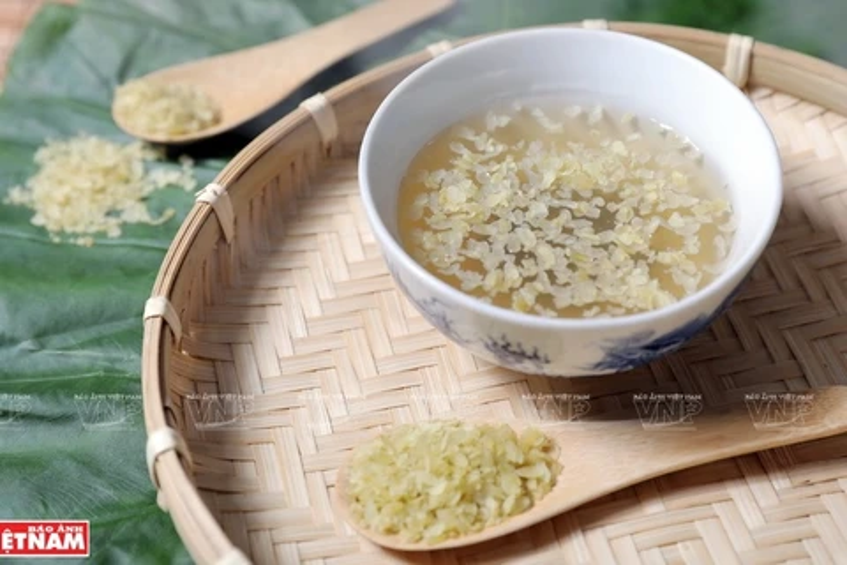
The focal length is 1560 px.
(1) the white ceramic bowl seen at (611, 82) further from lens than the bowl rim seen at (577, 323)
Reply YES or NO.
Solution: YES
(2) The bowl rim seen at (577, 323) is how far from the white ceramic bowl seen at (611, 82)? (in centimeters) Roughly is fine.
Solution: ~11 cm
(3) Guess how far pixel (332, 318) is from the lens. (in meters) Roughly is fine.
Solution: ~0.46 m
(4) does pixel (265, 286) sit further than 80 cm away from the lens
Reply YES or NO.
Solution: NO
